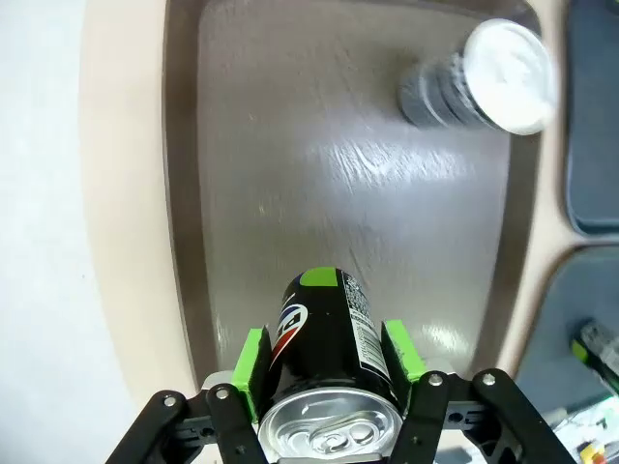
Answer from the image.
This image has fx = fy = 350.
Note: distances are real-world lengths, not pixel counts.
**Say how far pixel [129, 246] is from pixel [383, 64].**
9.8 inches

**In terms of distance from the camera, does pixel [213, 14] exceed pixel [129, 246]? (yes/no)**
no

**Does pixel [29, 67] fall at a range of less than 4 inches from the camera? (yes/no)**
no

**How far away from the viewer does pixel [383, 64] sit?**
9.2 inches

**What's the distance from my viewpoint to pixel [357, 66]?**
9.2 inches

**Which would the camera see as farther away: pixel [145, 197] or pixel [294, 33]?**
pixel [145, 197]

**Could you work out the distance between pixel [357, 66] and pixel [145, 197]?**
7.5 inches

